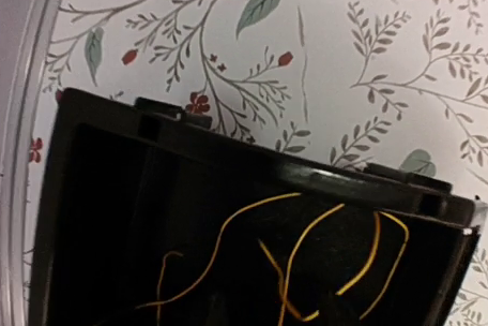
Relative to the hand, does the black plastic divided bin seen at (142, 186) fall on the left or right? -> Relative to the end effector, the black plastic divided bin seen at (142, 186) falls on the left.
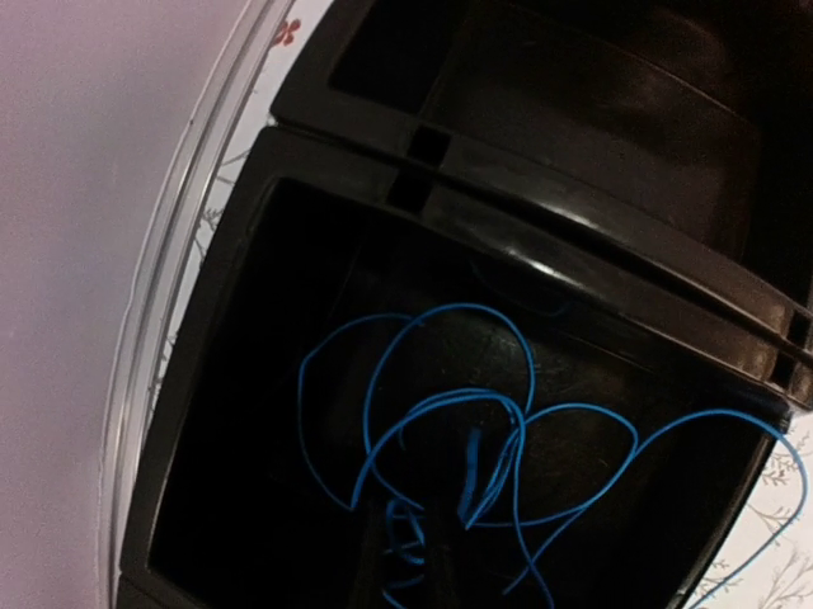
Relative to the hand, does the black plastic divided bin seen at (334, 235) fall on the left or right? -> Relative to the end effector, the black plastic divided bin seen at (334, 235) falls on the left.
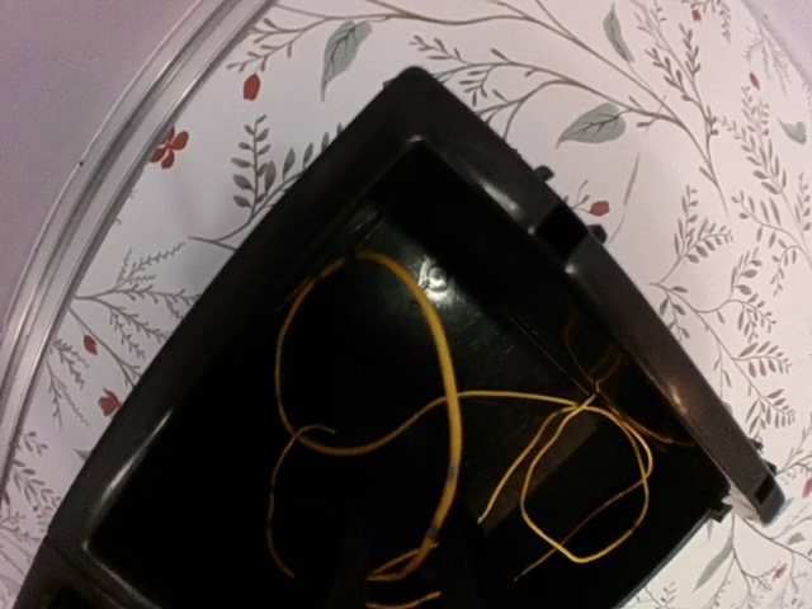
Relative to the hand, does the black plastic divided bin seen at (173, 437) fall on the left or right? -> Relative to the end effector, the black plastic divided bin seen at (173, 437) falls on the left.
